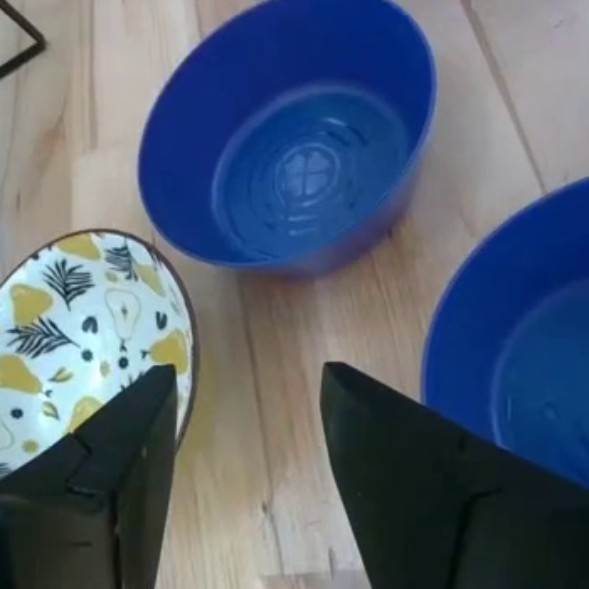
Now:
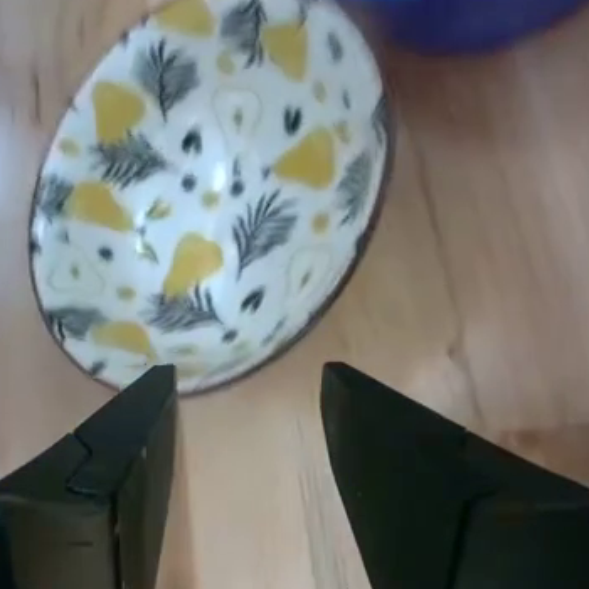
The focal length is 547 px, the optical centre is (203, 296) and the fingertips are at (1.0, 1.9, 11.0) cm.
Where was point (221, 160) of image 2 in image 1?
[112, 340]
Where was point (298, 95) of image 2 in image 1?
[163, 304]
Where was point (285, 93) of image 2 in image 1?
[155, 301]
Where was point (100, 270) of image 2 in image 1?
[11, 427]
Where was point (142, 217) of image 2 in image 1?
[49, 381]
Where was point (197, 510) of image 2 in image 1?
out of view
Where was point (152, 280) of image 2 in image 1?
[53, 433]
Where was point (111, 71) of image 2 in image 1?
[24, 277]
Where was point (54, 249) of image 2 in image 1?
out of view
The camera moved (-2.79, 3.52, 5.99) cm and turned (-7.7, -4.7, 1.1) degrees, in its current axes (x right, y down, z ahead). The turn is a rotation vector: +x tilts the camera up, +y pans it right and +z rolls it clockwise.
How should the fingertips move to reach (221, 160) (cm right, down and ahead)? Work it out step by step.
Match in image 1: (112, 340)
Lens distortion: small
Corrected for the turn = (112, 340) rotated by (7.7, 4.7, -1.1) degrees = (158, 268)
Shift in y = 268 - 160 = 108 px
Pixels from centre = 268 - 296 = -28 px
Depth = (focal length * move down - pixels from centre * move ahead) / shift = (547 * 3.52 - (-28) * 5.99) / 108 = (1925.44 - (-167.72)) / 108 = 2093.16 / 108 = 19.4 cm
Right of the camera = (x - centre x) * depth / focal length = (221 - 203) * 19.4 / 547 = 0.6 cm
Down from the camera = (y - centre y) * depth / focal length = (160 - 296) * 19.4 / 547 = -4.8 cm
From the fingertips = (right, down, depth) - fingertips = (0.6, -4.8, 19.4) - (1.0, 1.9, 11.0) = (-0.4, -6.7, 8.4) cm
Is that point where the fingertips would close? no
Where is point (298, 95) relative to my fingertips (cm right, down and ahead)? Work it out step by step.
Match in image 1: (163, 304)
Lens distortion: small
Corrected for the turn = (163, 304) rotated by (7.7, 4.7, -1.1) degrees = (207, 231)
Shift in y = 231 - 95 = 136 px
Pixels from centre = 231 - 296 = -65 px
Depth = (focal length * move down - pixels from centre * move ahead) / shift = (547 * 3.52 - (-65) * 5.99) / 136 = (1925.44 - (-389.35)) / 136 = 2314.79 / 136 = 17.0 cm
Right of the camera = (x - centre x) * depth / focal length = (298 - 203) * 17.0 / 547 = 3.0 cm
Down from the camera = (y - centre y) * depth / focal length = (95 - 296) * 17.0 / 547 = -6.2 cm
From the fingertips = (right, down, depth) - fingertips = (3.0, -6.2, 17.0) - (1.0, 1.9, 11.0) = (2.0, -8.1, 6.0) cm
Is that point where the fingertips would close? no
